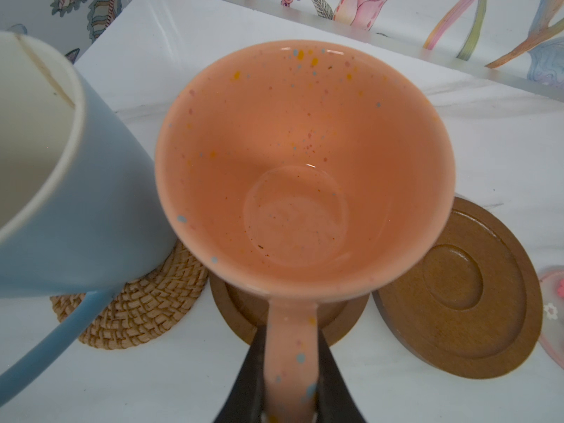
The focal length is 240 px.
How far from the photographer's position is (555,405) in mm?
141

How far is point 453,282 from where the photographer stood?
0.157 meters

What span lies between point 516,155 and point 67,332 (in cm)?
32.6

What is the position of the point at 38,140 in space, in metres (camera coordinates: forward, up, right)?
(0.117, 0.032, -0.117)

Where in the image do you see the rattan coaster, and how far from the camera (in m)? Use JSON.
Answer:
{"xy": [144, 304], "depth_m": 0.156}

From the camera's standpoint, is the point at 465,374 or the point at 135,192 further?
the point at 465,374

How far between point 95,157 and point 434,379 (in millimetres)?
203

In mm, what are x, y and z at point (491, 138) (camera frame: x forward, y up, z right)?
(202, 60, 185)

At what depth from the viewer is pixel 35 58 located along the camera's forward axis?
0.088 metres

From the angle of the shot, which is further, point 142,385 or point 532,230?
point 532,230

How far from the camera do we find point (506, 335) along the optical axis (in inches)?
5.72

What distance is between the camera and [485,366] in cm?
14.0

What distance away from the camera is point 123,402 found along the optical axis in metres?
0.144

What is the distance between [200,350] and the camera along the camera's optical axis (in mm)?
152

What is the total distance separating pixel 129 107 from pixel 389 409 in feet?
0.945

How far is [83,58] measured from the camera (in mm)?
232

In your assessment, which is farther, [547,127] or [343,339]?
[547,127]

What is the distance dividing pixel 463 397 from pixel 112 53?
1.261ft

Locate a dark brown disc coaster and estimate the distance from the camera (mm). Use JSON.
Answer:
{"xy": [243, 311], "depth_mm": 151}

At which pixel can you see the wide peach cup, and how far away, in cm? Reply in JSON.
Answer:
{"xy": [294, 165], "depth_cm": 16.4}

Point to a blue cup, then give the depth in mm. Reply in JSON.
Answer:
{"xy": [63, 204], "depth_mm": 70}
